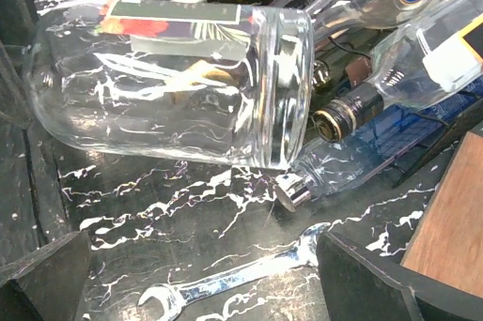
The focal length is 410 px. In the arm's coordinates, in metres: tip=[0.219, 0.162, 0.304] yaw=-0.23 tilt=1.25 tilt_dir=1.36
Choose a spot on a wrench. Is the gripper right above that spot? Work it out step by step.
Wrench: pixel (175, 296)
Going straight down, the gripper lands at: (218, 309)
Error right in the picture ≈ -0.045 m
Error up in the picture ≈ 0.014 m
Picture right, in the arm's axes = (cos(yaw), sin(yaw)) = (cos(-0.23), sin(-0.23)) = (0.974, -0.228)
Picture up, in the arm's axes = (-sin(yaw), cos(yaw)) = (0.228, 0.974)
Move = error right × picture right + error up × picture up = -0.045 × (0.974, -0.228) + 0.014 × (0.228, 0.974) = (-0.041, 0.024) m
New position = tip + move = (0.219, 0.162) + (-0.041, 0.024) = (0.178, 0.186) m
Distance to move = √((-0.041)² + 0.024²) = 0.048 m
Lined up (within 0.02 m)? 0.048 ≥ 0.02, so no
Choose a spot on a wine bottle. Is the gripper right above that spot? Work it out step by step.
Wine bottle: pixel (443, 49)
Going straight down, the gripper lands at: (218, 309)
Error right in the picture ≈ 0.176 m
Error up in the picture ≈ 0.169 m
Picture right, in the arm's axes = (cos(yaw), sin(yaw)) = (cos(-0.23), sin(-0.23)) = (0.974, -0.228)
Picture up, in the arm's axes = (-sin(yaw), cos(yaw)) = (0.228, 0.974)
Move = error right × picture right + error up × picture up = 0.176 × (0.974, -0.228) + 0.169 × (0.228, 0.974) = (0.210, 0.124) m
New position = tip + move = (0.219, 0.162) + (0.210, 0.124) = (0.429, 0.286) m
Distance to move = √(0.210² + 0.124²) = 0.244 m
Lined up (within 0.02 m)? 0.244 ≥ 0.02, so no
